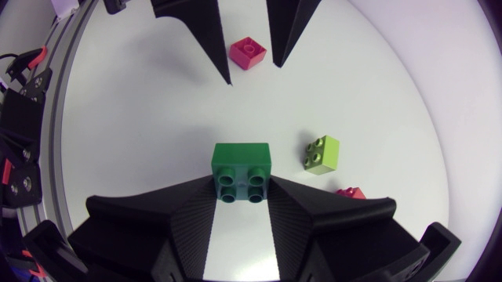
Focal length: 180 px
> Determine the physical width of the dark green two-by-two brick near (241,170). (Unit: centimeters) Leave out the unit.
3.3
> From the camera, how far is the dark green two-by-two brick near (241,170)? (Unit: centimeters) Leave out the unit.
10.0
